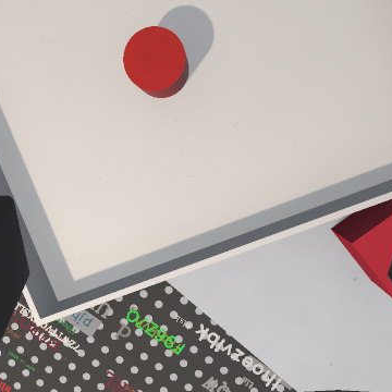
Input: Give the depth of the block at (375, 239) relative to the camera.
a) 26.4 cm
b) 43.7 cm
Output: a) 26.4 cm
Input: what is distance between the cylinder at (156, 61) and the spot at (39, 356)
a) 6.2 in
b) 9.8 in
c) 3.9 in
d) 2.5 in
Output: b) 9.8 in
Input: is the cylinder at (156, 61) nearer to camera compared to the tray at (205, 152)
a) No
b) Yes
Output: b) Yes
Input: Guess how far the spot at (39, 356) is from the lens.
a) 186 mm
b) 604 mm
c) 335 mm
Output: c) 335 mm
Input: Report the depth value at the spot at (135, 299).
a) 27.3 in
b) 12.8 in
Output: b) 12.8 in
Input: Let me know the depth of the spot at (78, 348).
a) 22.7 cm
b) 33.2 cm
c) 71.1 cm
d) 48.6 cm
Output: b) 33.2 cm
